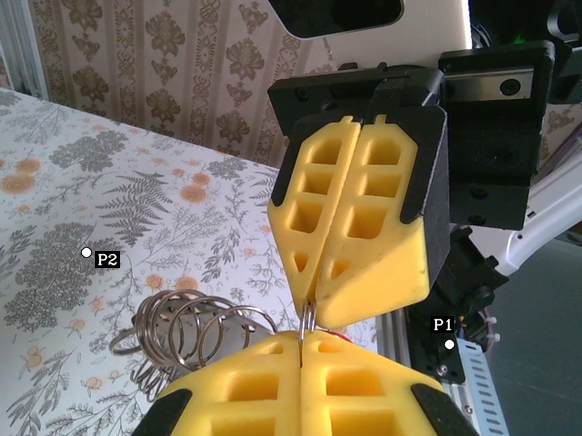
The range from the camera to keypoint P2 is 44.5 cm.
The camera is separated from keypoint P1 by 48.6 cm.
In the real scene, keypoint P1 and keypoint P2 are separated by 49.7 cm, point to point.
